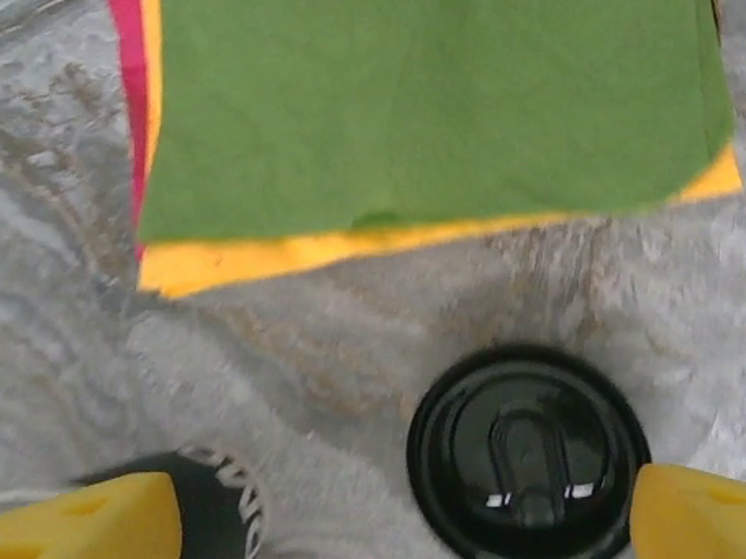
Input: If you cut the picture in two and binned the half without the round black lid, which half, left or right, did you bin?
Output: Left
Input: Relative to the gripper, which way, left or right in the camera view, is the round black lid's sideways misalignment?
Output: Right
